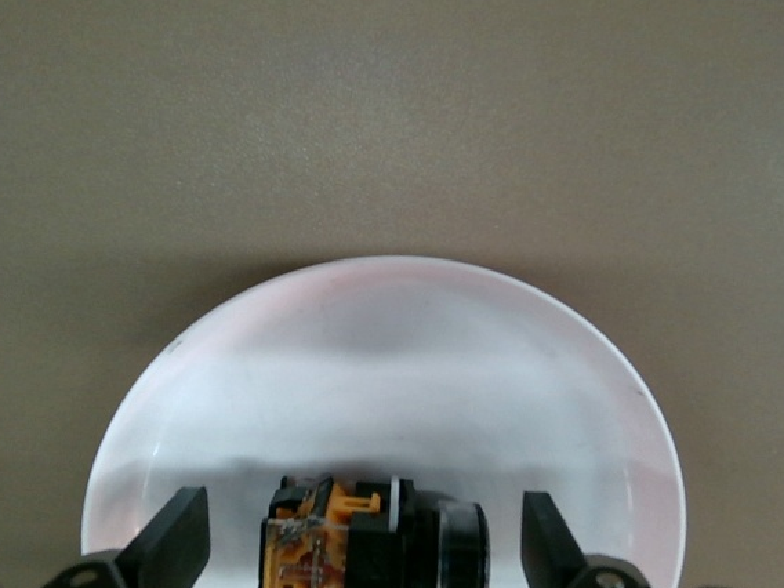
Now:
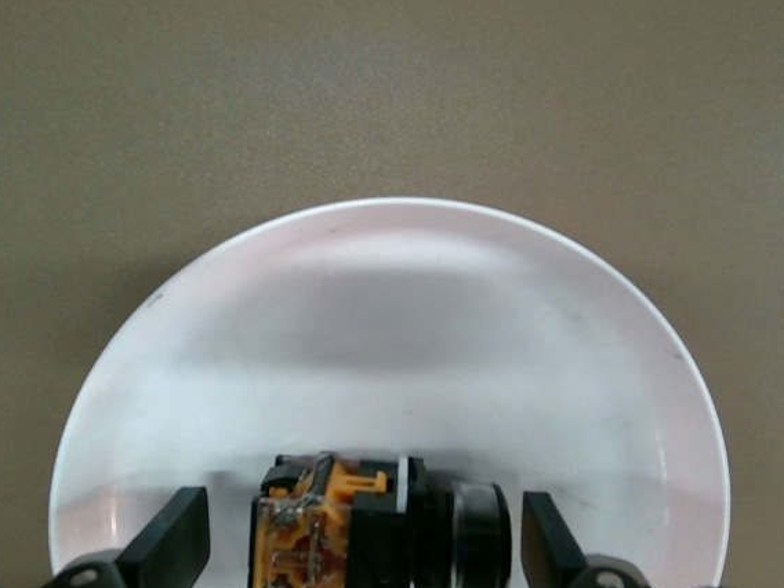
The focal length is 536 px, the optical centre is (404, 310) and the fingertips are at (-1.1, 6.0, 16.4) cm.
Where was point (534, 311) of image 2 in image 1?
[514, 347]
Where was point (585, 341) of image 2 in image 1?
[559, 374]
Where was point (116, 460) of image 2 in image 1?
[145, 459]
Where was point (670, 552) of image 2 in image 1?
[634, 540]
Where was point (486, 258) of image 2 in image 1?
[471, 303]
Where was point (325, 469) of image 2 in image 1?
[325, 491]
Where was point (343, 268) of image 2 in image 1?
[341, 312]
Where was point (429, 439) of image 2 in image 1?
[419, 461]
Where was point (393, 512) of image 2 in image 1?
[386, 531]
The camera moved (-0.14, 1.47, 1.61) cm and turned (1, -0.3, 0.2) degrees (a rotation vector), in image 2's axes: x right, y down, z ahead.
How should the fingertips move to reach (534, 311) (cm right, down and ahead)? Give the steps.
Same point in image 1: (514, 347)
Lens distortion: small
With the camera's turn undone = (514, 347) rotated by (-1, 0.3, -0.2) degrees = (517, 356)
Parallax in y = 356 - 311 = 45 px
Pixels from centre = 356 - 310 = 46 px
Depth = (focal length * move down - pixels from centre * move ahead) / parallax = (536 * 1.47 - 46 * 1.61) / 45 = (787.92 - 74.06) / 45 = 713.86 / 45 = 15.9 cm
Right of the camera = (x - centre x) * depth / focal length = (534 - 404) * 15.9 / 536 = 3.9 cm
Down from the camera = (y - centre y) * depth / focal length = (311 - 310) * 15.9 / 536 = 0.0 cm
From the fingertips = (right, down, depth) - fingertips = (3.9, 0.0, 15.9) - (-1.1, 6.0, 16.4) = (5.0, -6.0, -0.5) cm
Between the fingers? no
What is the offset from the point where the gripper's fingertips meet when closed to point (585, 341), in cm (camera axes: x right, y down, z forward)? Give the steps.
Same point in image 1: (559, 374)
Lens distortion: small
With the camera's turn undone = (559, 374) rotated by (-1, 0.3, -0.2) degrees = (563, 383)
Parallax in y = 383 - 341 = 42 px
Pixels from centre = 383 - 310 = 73 px
Depth = (focal length * move down - pixels from centre * move ahead) / parallax = (536 * 1.47 - 73 * 1.61) / 42 = (787.92 - 117.53) / 42 = 670.39 / 42 = 16.0 cm
Right of the camera = (x - centre x) * depth / focal length = (585 - 404) * 16.0 / 536 = 5.4 cm
Down from the camera = (y - centre y) * depth / focal length = (341 - 310) * 16.0 / 536 = 0.9 cm
From the fingertips = (right, down, depth) - fingertips = (5.4, 0.9, 16.0) - (-1.1, 6.0, 16.4) = (6.5, -5.1, -0.4) cm
Between the fingers? no
